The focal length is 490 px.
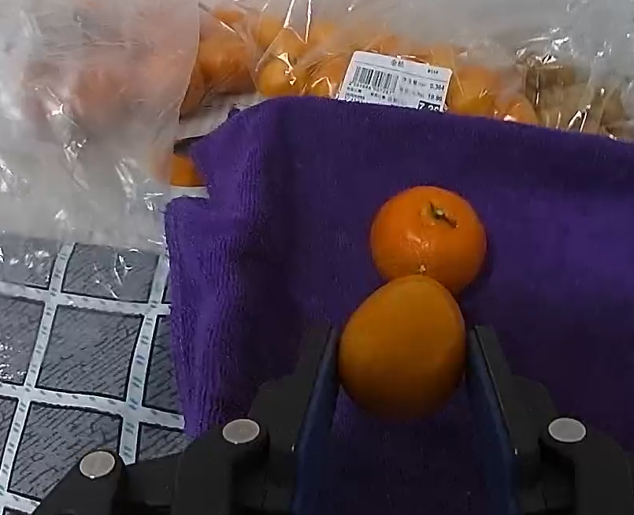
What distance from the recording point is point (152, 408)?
0.15 meters

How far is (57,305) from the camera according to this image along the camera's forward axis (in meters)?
0.17

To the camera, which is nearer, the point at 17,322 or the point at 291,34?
the point at 17,322

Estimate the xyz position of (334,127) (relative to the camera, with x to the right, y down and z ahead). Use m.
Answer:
(0.007, -0.056, 0.206)

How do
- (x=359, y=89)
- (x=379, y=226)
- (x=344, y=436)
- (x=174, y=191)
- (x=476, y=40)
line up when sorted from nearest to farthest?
1. (x=344, y=436)
2. (x=379, y=226)
3. (x=174, y=191)
4. (x=359, y=89)
5. (x=476, y=40)

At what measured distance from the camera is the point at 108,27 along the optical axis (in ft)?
0.71

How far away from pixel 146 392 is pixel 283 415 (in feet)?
0.27

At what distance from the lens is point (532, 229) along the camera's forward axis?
0.21m

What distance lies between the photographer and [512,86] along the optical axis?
0.867ft

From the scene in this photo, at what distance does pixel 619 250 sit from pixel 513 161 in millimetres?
71

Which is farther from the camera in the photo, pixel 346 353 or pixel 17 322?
pixel 17 322

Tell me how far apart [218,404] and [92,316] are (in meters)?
0.08

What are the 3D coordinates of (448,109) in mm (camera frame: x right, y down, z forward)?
(69, -79, 244)

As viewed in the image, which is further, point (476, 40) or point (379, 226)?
point (476, 40)

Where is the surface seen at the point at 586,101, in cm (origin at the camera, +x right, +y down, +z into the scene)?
(16.0, -9.3, 24.8)

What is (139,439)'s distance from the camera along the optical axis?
0.457ft

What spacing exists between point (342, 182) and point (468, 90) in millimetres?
104

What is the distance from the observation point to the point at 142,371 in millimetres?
153

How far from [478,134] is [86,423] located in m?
0.20

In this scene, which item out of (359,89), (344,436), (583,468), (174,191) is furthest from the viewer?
(359,89)

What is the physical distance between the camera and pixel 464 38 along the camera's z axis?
0.884 feet

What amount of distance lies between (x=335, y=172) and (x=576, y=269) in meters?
0.12

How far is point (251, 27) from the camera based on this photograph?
0.27 meters
